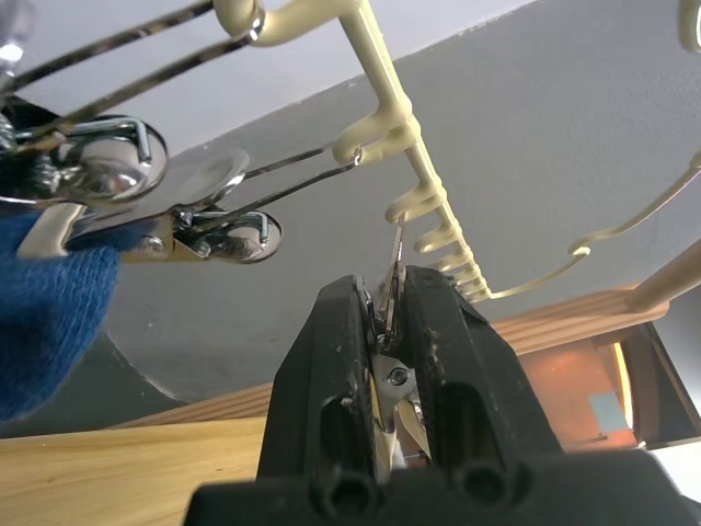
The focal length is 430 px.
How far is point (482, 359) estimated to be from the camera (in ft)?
0.227

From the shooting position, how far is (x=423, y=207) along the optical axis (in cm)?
16.2

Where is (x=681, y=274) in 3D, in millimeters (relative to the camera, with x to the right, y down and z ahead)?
(254, 7, 329)

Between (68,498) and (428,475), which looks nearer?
(428,475)

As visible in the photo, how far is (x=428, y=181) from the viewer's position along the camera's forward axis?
0.477 feet

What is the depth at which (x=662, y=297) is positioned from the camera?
356mm

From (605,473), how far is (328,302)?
5.3 centimetres

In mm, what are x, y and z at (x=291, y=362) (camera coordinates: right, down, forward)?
(-10, 17, 75)

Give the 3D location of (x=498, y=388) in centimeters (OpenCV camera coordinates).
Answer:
(2.2, 1.9, 6.6)

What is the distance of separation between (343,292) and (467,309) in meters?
0.025

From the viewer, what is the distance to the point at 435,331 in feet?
0.238

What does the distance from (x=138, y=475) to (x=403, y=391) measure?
295mm

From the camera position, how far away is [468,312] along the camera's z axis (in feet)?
0.267

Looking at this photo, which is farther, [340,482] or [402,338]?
[402,338]

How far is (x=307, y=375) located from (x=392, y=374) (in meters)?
0.028

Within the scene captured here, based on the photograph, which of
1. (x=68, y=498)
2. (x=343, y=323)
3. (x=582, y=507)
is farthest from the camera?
(x=68, y=498)

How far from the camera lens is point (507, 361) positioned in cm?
7.1

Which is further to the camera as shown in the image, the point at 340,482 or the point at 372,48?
the point at 372,48

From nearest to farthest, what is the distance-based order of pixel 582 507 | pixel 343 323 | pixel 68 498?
pixel 582 507 → pixel 343 323 → pixel 68 498

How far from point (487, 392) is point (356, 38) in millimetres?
82

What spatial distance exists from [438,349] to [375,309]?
33mm

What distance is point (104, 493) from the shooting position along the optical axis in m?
0.279

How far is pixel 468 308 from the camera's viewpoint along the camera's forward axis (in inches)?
3.25
